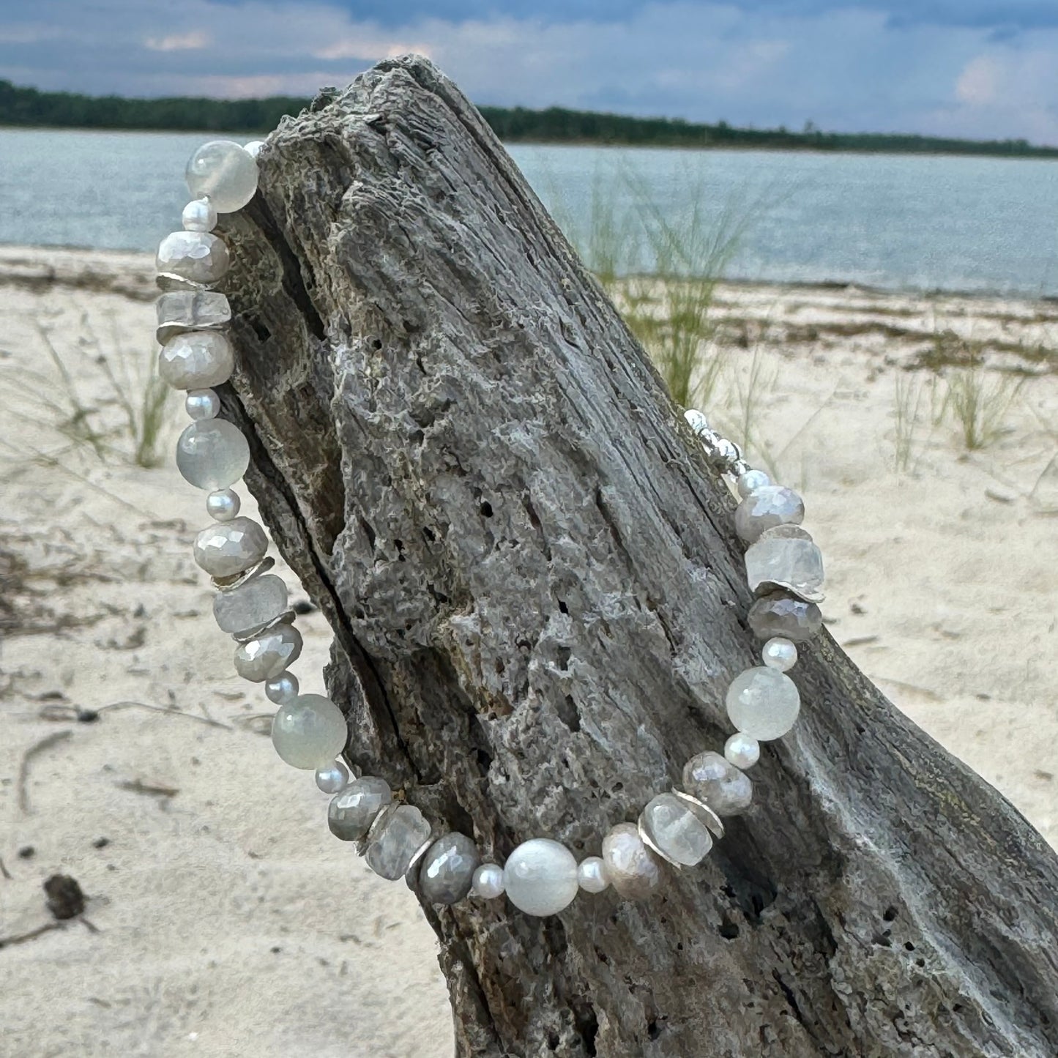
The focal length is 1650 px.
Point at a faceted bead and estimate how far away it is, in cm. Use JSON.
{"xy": [784, 618], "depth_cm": 17.8}
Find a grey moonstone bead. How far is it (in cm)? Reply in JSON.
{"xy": [449, 869], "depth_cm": 17.8}
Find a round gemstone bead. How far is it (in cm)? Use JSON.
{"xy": [541, 877], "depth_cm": 17.1}
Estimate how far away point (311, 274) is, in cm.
17.9
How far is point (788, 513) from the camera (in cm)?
18.8
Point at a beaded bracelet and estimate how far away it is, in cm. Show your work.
Pixel: (322, 717)
Endpoints: (158, 337), (713, 839)
Apparent size = sqrt((713 - 158)**2 + (839 - 337)**2) = 748 px
Physical size ~ 8.3 cm
Distance from the camera = focal length * physical size / apparent size = 1650 * 8.3 / 748 = 18.3 cm
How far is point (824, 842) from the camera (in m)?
0.176
